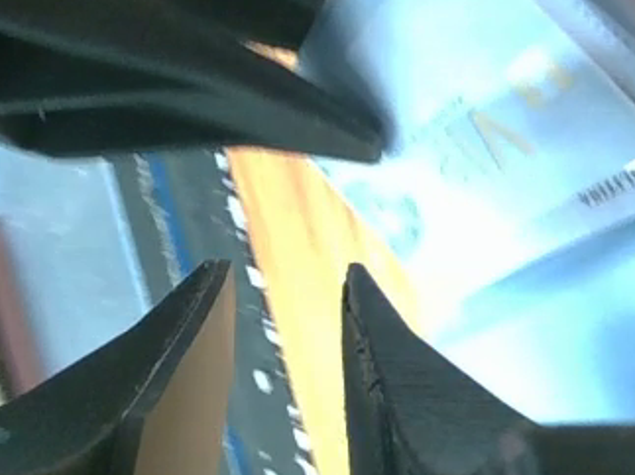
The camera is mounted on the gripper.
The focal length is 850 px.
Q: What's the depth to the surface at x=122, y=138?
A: roughly 7.1 inches
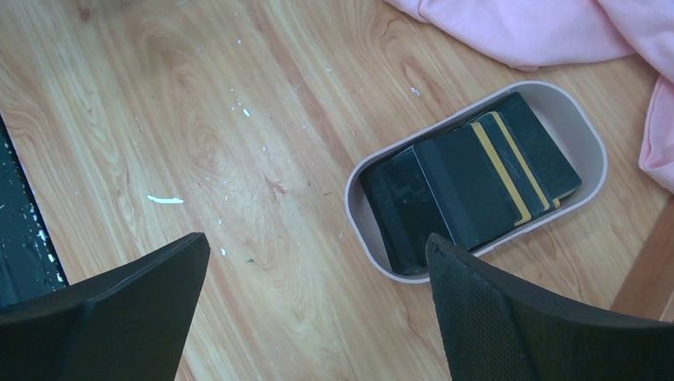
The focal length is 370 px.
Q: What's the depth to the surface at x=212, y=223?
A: roughly 12.8 inches
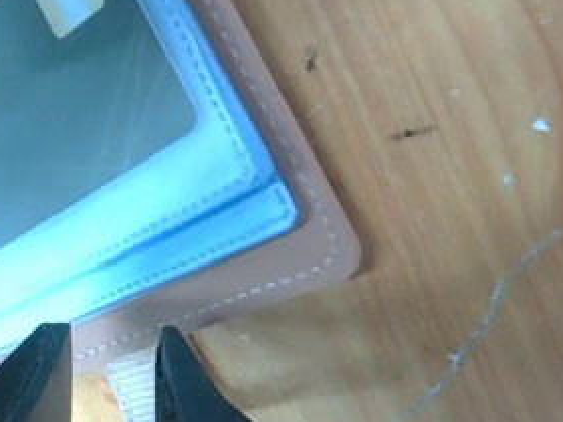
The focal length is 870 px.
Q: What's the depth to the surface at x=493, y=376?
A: roughly 5.6 inches
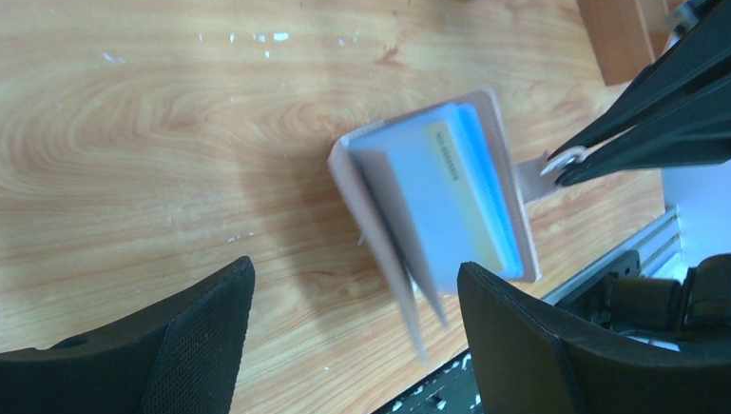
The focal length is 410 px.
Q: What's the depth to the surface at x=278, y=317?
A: roughly 7.9 inches
